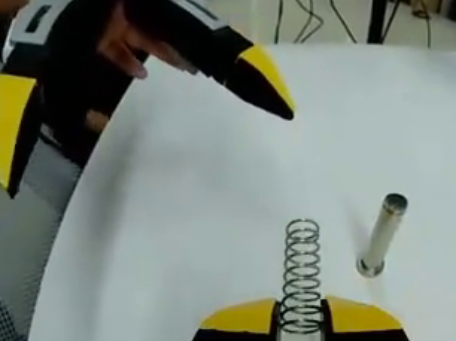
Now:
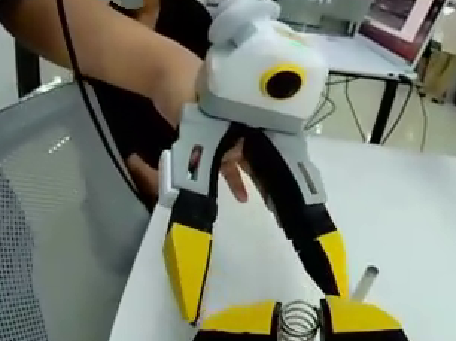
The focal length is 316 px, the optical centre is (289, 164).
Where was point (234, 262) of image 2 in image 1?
[185, 211]
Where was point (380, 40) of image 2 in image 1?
out of view
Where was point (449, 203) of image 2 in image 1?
out of view
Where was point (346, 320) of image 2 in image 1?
on the gripper
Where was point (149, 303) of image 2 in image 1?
[70, 289]
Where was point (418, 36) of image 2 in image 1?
out of view
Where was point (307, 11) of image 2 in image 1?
out of view
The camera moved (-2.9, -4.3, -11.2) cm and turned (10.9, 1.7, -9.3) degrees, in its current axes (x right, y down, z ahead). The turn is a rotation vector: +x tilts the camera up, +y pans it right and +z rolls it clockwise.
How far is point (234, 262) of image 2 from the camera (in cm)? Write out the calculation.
Same point in image 1: (185, 211)
Lens distortion: too large to triangulate
Estimated depth ≈ 31.1 cm
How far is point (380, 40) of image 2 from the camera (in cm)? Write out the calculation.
Same point in image 1: out of view, so can't triangulate
Estimated depth ≈ 72.6 cm
